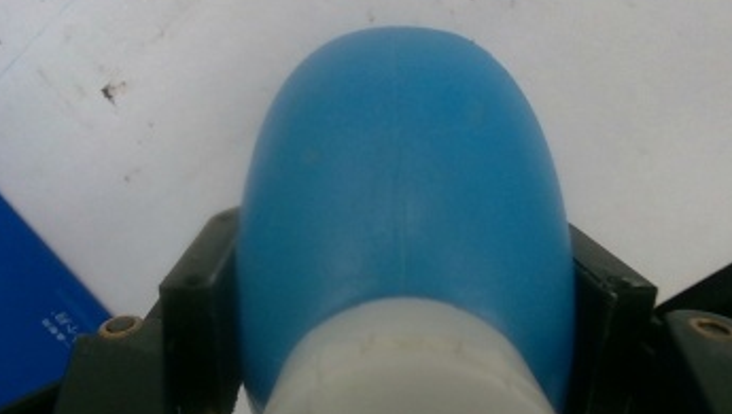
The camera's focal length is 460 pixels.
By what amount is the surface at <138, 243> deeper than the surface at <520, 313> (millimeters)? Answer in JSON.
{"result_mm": 167}
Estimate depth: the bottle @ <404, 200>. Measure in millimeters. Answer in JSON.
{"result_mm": 74}
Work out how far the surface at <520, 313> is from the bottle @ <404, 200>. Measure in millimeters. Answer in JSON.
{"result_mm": 25}
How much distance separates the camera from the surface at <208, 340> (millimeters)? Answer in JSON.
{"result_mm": 73}
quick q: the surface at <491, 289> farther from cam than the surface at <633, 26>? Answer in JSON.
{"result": false}
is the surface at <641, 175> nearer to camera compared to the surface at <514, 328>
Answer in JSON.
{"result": false}
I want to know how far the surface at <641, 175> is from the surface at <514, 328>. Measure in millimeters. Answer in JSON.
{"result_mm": 197}
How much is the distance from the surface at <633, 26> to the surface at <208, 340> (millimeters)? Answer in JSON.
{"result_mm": 226}
